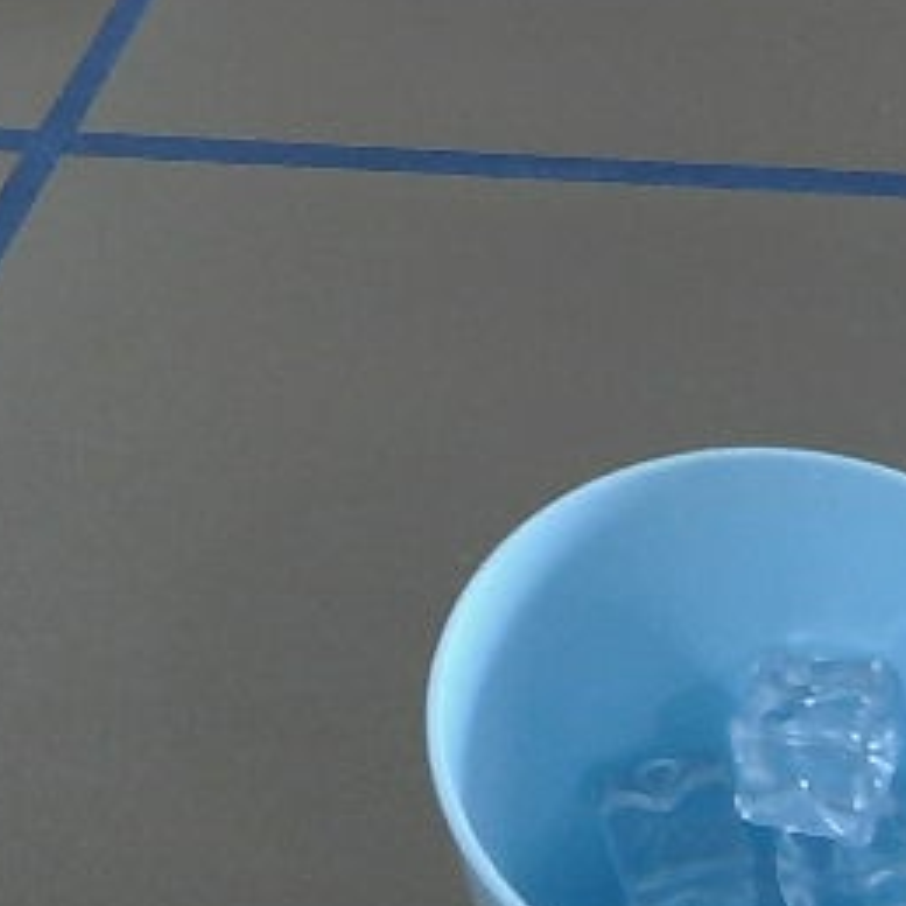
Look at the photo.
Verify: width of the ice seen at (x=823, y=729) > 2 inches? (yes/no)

No

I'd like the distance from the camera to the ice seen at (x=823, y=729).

The depth is 21.2 centimeters.

